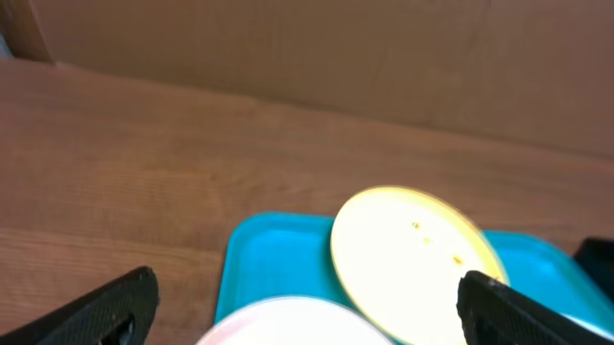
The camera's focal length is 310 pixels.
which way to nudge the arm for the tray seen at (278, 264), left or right From what I can see, left.
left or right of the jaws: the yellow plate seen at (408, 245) From what I can see, right.
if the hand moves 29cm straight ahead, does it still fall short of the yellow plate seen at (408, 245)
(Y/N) N
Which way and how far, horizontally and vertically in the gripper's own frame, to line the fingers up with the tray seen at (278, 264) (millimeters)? The gripper should go 30mm to the left and 152mm down.
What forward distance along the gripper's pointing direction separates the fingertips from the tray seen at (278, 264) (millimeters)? The tray seen at (278, 264): 174mm.
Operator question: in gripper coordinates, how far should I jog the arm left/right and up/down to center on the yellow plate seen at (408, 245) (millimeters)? It's 115mm to the right and 160mm down.
